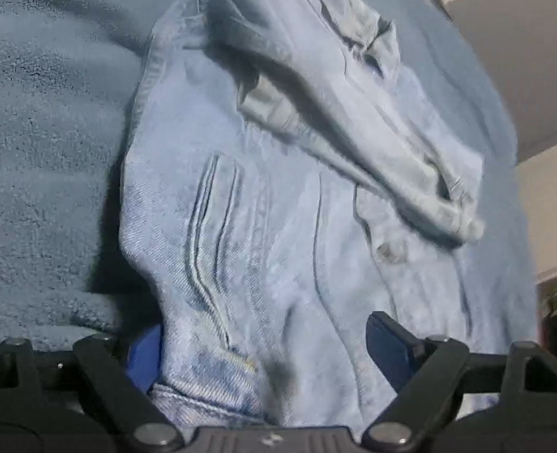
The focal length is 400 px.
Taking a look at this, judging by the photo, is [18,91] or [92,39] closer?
[18,91]

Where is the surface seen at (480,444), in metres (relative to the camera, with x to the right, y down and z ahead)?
(0.034, 0.036, 0.053)

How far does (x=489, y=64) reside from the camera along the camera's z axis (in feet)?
5.79

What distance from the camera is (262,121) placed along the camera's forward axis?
314 millimetres

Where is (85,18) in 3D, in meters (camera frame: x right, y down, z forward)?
(-0.131, -0.141, 0.220)

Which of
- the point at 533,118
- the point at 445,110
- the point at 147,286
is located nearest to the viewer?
the point at 147,286

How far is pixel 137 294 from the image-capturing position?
0.19 m

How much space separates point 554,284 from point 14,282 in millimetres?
1955

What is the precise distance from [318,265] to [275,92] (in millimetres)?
144

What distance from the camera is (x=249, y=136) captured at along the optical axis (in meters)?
0.30

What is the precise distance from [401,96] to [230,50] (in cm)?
37.5

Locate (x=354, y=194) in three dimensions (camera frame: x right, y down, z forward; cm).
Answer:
(7.4, -3.1, 38.3)

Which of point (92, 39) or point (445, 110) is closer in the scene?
point (92, 39)

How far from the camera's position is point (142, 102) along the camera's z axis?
230 mm

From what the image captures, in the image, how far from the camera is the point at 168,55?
255 millimetres

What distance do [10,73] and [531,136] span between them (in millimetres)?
2631

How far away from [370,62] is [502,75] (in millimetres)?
1769

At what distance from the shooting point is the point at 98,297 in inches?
6.83

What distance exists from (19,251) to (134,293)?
2.44 inches

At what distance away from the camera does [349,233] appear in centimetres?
34.6

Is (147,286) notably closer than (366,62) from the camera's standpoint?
Yes

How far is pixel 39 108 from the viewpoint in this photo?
7.14 inches

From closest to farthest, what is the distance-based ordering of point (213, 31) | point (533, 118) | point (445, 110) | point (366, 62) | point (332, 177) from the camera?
1. point (213, 31)
2. point (332, 177)
3. point (366, 62)
4. point (445, 110)
5. point (533, 118)
